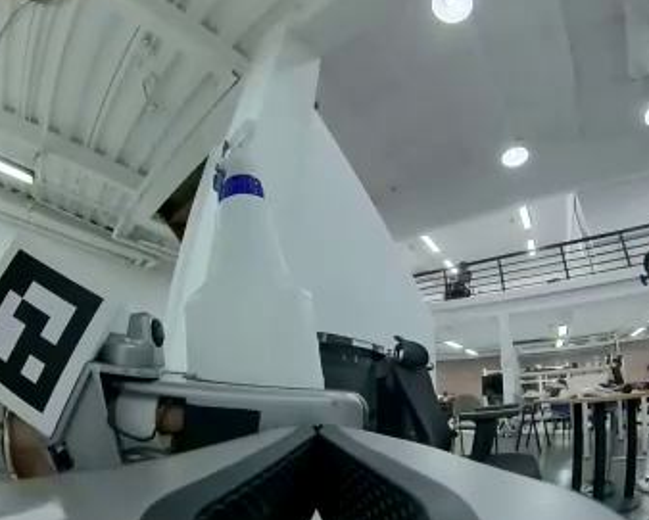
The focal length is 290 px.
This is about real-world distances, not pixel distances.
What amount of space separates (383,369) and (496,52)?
464.3 cm

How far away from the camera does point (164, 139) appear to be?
2.047m

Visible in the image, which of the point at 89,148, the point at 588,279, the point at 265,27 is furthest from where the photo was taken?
the point at 588,279

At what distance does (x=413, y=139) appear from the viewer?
511.5cm

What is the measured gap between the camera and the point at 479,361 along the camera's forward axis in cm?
674.8

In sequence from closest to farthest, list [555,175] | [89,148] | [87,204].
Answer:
1. [89,148]
2. [87,204]
3. [555,175]

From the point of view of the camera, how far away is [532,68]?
3400 mm

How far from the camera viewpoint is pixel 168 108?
1.791 meters

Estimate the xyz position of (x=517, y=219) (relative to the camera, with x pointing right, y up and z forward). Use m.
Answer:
(4.637, 1.066, 6.262)

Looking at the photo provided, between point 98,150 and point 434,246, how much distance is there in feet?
24.787

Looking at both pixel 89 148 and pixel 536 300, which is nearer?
pixel 89 148

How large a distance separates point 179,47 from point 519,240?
26.872ft

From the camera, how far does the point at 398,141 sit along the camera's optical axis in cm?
521.0

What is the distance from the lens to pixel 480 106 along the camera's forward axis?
4238 millimetres

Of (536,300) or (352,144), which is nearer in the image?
(536,300)

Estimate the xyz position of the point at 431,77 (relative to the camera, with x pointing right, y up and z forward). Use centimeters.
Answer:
(161.2, 283.9, 400.6)

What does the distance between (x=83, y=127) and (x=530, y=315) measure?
6.680 meters

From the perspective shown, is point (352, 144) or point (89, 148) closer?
point (89, 148)

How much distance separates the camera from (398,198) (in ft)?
21.611

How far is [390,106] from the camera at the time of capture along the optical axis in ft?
15.044

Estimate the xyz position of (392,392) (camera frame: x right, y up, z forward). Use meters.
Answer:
(0.331, -0.634, 1.278)

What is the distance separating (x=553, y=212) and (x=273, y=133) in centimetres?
740.2

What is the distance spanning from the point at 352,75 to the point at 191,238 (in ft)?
13.143
